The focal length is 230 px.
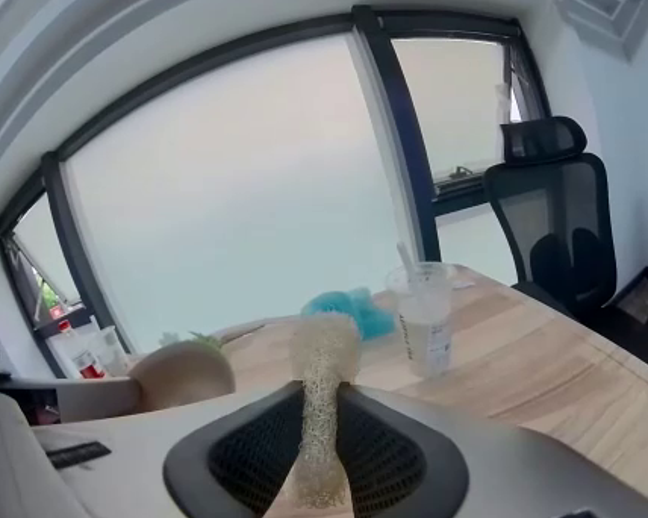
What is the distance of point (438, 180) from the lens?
39.33 inches

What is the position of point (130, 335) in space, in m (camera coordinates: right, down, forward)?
(-1.038, 0.407, 0.972)

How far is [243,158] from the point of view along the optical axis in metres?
0.838

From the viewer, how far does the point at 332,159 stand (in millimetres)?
863

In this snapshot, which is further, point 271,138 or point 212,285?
point 212,285

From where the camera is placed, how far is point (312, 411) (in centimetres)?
9.6

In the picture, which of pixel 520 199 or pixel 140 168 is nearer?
pixel 520 199

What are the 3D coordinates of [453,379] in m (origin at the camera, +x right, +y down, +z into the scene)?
(0.183, 0.170, 0.273)

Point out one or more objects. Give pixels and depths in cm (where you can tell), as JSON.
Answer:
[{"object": "office chair", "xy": [565, 234]}, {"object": "sponge", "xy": [327, 353], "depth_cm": 10.7}, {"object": "bowl", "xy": [182, 373]}]

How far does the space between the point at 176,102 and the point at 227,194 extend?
1.581 feet

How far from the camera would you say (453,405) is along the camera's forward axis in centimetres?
23.5

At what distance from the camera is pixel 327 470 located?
88 millimetres

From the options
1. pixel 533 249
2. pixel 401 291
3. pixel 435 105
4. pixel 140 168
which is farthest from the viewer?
pixel 435 105

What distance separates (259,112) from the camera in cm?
80.2

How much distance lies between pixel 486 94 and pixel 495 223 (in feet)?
2.338

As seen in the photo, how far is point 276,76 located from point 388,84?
0.443 meters

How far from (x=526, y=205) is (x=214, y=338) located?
39.16 inches

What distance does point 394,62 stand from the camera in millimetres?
692
